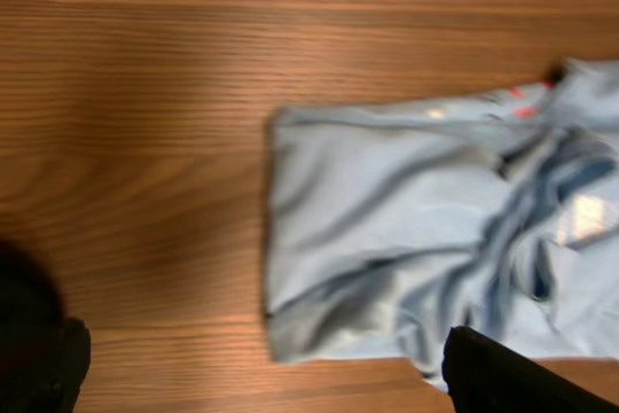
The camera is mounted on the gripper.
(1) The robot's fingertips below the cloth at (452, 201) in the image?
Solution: yes
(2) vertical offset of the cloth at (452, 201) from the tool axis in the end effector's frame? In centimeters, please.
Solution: down 4.7
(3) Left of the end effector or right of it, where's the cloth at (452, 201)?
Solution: right
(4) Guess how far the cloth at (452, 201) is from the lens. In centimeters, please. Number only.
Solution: 27.9
